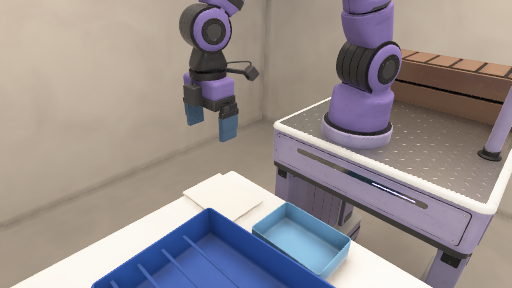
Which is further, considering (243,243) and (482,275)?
(482,275)

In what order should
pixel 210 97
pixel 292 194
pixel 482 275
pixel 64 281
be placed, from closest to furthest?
pixel 210 97 < pixel 64 281 < pixel 292 194 < pixel 482 275

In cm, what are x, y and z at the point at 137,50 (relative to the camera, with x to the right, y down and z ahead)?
(-79.0, -62.4, 204.9)

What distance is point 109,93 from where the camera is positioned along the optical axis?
2012mm

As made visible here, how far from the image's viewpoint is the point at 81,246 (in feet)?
5.596

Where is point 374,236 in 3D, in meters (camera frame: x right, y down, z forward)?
(0.702, 0.548, 1.820)

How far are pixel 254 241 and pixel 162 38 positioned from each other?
6.250ft

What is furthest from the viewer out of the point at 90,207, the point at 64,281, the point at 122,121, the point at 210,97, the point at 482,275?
the point at 122,121

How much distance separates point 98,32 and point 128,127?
65.6 centimetres

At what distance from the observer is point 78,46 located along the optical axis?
1.787m

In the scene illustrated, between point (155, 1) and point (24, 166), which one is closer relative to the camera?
point (24, 166)

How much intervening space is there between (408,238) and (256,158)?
49.22 inches

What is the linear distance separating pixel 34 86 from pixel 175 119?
97.1 centimetres

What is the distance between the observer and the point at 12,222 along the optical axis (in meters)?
1.856

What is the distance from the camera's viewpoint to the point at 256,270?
63.6 cm

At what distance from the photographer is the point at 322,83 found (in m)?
2.624

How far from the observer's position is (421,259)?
167.8 centimetres

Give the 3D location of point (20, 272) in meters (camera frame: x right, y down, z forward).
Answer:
(-1.189, 0.649, 1.551)

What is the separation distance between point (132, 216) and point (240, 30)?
1.723 m

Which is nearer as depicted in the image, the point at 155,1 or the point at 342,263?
the point at 342,263

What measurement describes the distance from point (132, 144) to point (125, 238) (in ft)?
5.523

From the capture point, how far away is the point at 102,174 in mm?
2175

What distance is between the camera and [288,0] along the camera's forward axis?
101.65 inches
